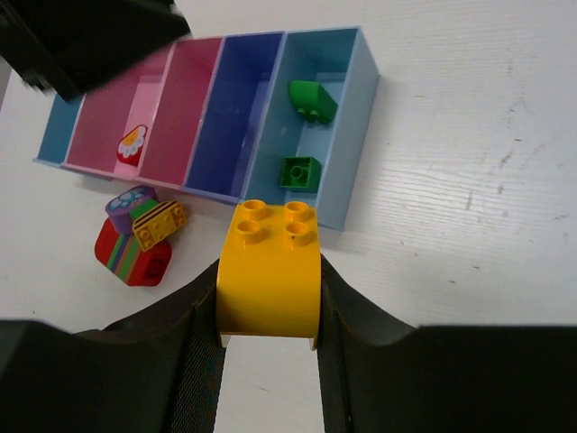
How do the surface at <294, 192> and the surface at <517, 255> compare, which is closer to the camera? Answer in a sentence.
Between the surface at <294, 192> and the surface at <517, 255>, the one closer to the camera is the surface at <517, 255>.
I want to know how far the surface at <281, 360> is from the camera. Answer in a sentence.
In this image, the depth of the surface at <281, 360> is roughly 350mm.
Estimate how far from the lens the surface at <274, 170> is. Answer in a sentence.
The distance from the camera to the surface at <274, 170> comes out to 350mm.
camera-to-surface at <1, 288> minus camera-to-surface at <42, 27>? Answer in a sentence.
The additional distance from the camera to the surface at <1, 288>, beyond the surface at <42, 27>, is 432mm.
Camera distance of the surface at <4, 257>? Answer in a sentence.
The z-distance from the camera to the surface at <4, 257> is 634mm.
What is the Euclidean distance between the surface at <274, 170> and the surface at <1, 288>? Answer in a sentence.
The surface at <274, 170> and the surface at <1, 288> sit about 589mm from each other.
